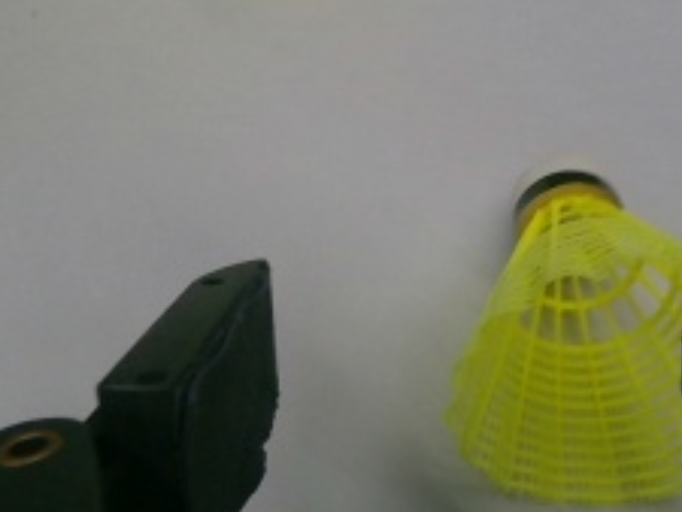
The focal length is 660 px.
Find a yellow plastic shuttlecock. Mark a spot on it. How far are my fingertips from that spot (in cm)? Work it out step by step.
Where the fingertips would meet: at (474, 311), depth ≈ 11.2 cm
Yellow plastic shuttlecock: at (574, 419), depth ≈ 14.8 cm
Ahead = object depth - fingertip depth = 14.8 - 11.2 = 3.6 cm
Right of the fingertips ≈ 2.5 cm
Down from the fingertips ≈ 2.7 cm
Distance = √(ahead² + right² + down²) = √(3.6² + 2.5² + 2.7²) = 5.1 cm
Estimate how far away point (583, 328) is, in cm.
16.1
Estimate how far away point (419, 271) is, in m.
0.17
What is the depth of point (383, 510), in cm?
13.3
